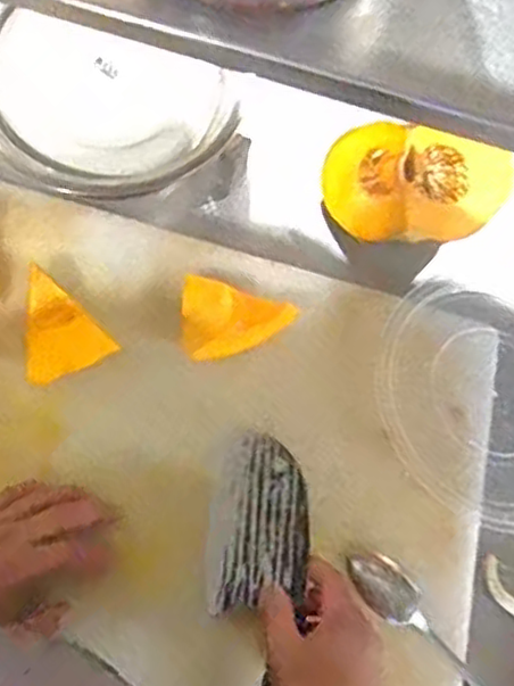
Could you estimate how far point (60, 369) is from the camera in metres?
0.68

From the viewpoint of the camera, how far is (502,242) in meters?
0.84

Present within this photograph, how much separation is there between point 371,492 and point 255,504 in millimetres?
116

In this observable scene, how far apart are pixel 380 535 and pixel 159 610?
20.5 centimetres

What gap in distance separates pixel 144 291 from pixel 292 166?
0.20 m

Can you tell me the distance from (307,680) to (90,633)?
0.17 metres

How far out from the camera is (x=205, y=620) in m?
0.66

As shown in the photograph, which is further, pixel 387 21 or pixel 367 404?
pixel 367 404

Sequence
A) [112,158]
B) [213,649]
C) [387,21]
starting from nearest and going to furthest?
[387,21] → [213,649] → [112,158]

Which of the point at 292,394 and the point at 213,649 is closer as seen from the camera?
the point at 213,649

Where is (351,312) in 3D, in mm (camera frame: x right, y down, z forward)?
(91, -32, 753)

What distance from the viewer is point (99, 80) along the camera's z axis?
27.86 inches

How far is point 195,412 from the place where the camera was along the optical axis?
73.2 centimetres

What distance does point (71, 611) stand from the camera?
2.058 ft

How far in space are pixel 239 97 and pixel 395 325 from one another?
0.881 ft

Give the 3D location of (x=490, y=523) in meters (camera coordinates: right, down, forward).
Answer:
(0.205, 0.155, 0.725)

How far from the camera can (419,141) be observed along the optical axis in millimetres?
717

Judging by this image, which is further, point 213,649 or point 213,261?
point 213,261

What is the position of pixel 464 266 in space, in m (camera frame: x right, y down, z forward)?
(0.220, -0.084, 0.824)

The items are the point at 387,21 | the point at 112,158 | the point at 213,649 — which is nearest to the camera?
the point at 387,21

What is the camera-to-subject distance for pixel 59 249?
0.73 meters

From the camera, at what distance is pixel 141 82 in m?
0.70

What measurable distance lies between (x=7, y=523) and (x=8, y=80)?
1.375 feet
